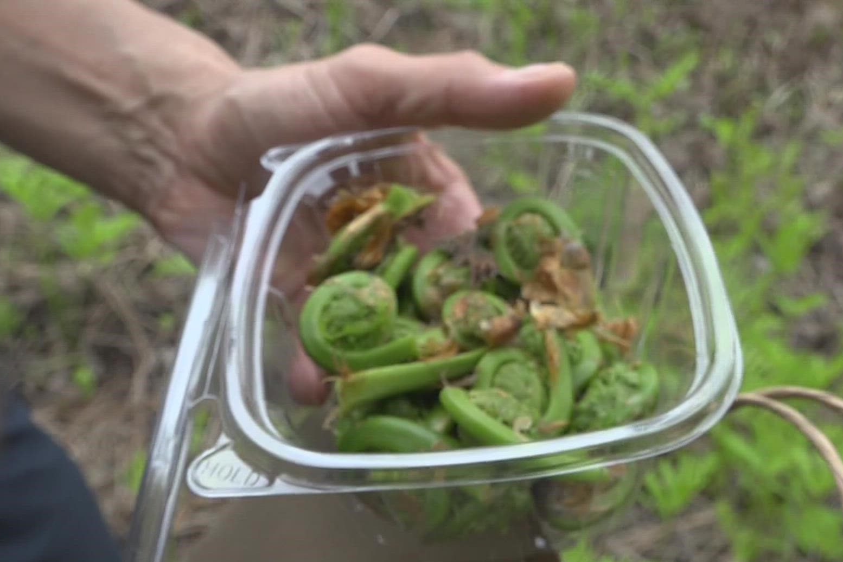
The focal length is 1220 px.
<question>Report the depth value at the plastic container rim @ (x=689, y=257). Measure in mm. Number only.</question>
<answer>306</answer>
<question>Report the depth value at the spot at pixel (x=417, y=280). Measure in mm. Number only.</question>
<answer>334</answer>
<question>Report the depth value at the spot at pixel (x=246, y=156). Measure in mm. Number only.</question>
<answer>385</answer>
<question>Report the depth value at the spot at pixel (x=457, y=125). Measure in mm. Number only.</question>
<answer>362</answer>
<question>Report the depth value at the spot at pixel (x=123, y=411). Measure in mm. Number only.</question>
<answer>455</answer>
